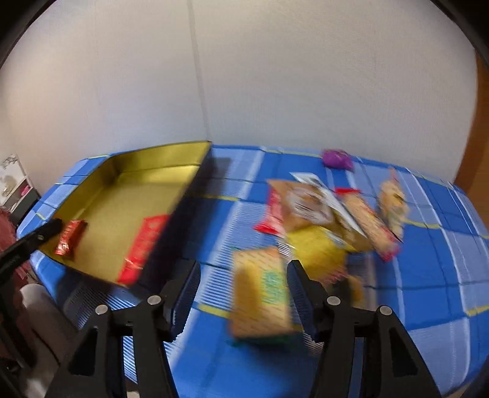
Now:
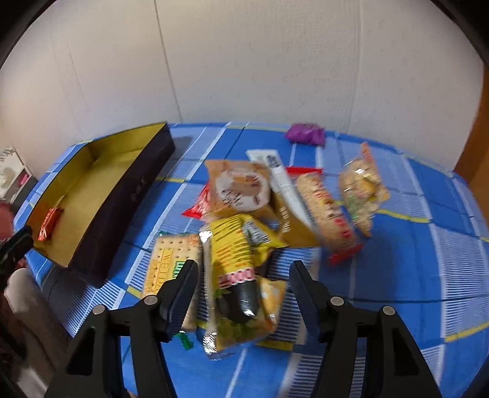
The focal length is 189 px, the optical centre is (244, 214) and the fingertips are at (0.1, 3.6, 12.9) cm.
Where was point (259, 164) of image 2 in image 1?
[313, 185]
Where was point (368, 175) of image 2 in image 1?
[396, 193]
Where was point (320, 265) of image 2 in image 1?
[375, 265]
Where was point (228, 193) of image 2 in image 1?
[302, 209]
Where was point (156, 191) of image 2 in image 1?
[210, 208]
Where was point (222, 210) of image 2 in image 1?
[303, 223]
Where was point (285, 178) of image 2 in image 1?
[333, 197]
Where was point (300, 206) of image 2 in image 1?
[352, 219]
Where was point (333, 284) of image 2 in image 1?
[386, 278]
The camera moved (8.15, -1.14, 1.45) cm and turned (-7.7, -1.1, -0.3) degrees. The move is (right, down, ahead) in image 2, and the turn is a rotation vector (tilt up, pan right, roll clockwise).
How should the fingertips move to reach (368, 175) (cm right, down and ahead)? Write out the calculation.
In image 1: (396, 193)
Lens distortion: too large to triangulate
Estimated depth: about 17.9 cm
Right of the camera: about 14.2 cm
Down from the camera: about -4.4 cm
Offset = (right, down, depth) - fingertips = (14.2, -4.4, 17.9) - (0.1, 3.6, 12.9) = (14.1, -8.0, 5.0) cm
Between the fingers? no
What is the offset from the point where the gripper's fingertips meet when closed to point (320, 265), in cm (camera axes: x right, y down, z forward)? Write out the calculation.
In image 1: (375, 265)
Lens distortion: too large to triangulate
Estimated depth: about 16.2 cm
Right of the camera: about 7.1 cm
Down from the camera: about 4.8 cm
Offset = (right, down, depth) - fingertips = (7.1, 4.8, 16.2) - (0.1, 3.6, 12.9) = (7.0, 1.2, 3.3) cm
Between the fingers? no
